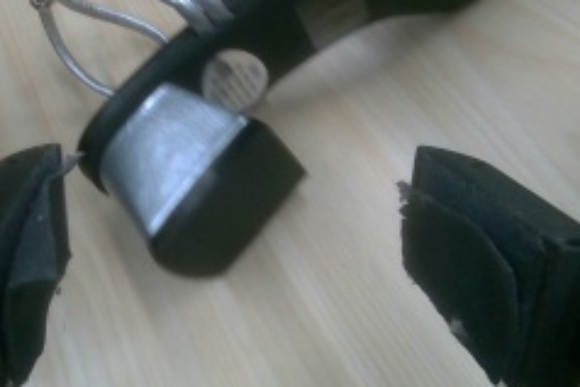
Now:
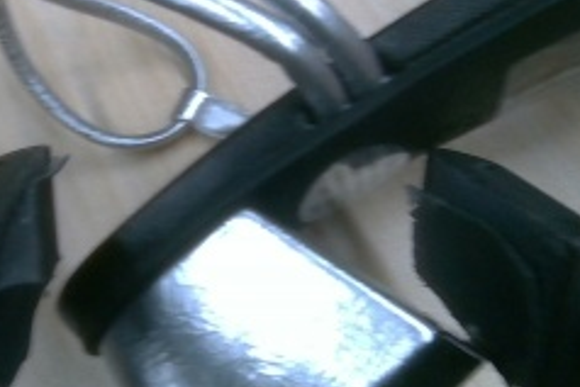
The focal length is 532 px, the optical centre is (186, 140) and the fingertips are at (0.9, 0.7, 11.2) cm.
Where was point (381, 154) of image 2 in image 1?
[238, 55]
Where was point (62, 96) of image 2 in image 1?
[87, 75]
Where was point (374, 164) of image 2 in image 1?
[238, 62]
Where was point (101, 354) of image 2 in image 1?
[109, 192]
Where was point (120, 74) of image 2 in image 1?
[124, 60]
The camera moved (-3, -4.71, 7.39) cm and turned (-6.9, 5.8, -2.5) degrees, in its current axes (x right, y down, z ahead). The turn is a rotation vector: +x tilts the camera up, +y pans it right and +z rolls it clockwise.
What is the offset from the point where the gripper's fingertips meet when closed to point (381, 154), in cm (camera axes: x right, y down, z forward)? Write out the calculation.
Same point in image 1: (238, 55)
Lens distortion: small
Without the rotation = (238, 55) rotated by (6.9, -5.8, 2.5) degrees = (190, -10)
Parallax in x = 190 - 381 = -191 px
Pixels from centre = 190 - 186 = 4 px
Depth = (focal length * move right - pixels from centre * move ahead) / parallax = (532 * (-3) - 4 * 7.39) / (-191) = (-1596 - 29.56) / (-191) = -1625.56 / (-191) = 8.5 cm
Right of the camera = (x - centre x) * depth / focal length = (381 - 186) * 8.5 / 532 = 3.1 cm
Down from the camera = (y - centre y) * depth / focal length = (154 - 140) * 8.5 / 532 = 0.2 cm
From the fingertips = (right, down, depth) - fingertips = (3.1, 0.2, 8.5) - (0.9, 0.7, 11.2) = (2.2, -0.5, -2.7) cm
Would closing now pinch that exact spot? maybe
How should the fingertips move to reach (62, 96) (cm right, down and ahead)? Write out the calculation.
Same point in image 1: (87, 75)
Lens distortion: small
Without the rotation = (87, 75) rotated by (6.9, -5.8, 2.5) degrees = (31, 0)
Parallax in y = 0 - 96 = -96 px
Pixels from centre = 0 - 140 = -140 px
Depth = (focal length * move down - pixels from centre * move ahead) / parallax = (532 * (-4.71) - (-140) * 7.39) / (-96) = (-2505.72 - (-1034.6)) / (-96) = -1471.12 / (-96) = 15.3 cm
Right of the camera = (x - centre x) * depth / focal length = (62 - 186) * 15.3 / 532 = -3.6 cm
Down from the camera = (y - centre y) * depth / focal length = (96 - 140) * 15.3 / 532 = -1.3 cm
From the fingertips = (right, down, depth) - fingertips = (-3.6, -1.3, 15.3) - (0.9, 0.7, 11.2) = (-4.5, -2.0, 4.1) cm
Would closing now pinch that exact spot? no
